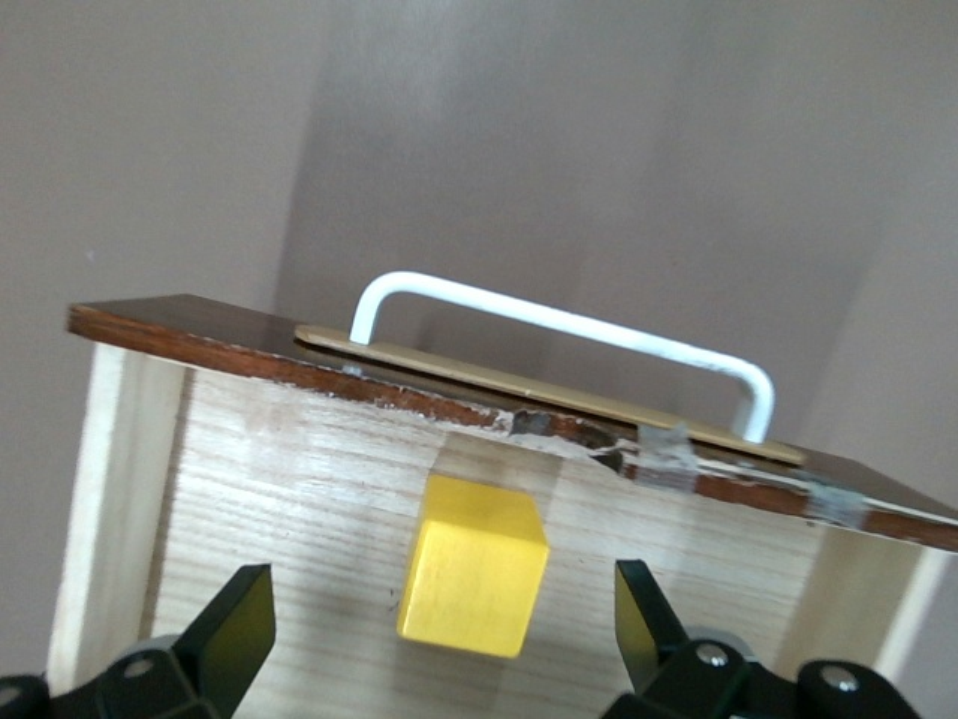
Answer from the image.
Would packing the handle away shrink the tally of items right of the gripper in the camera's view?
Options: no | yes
yes
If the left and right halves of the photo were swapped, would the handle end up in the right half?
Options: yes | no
no
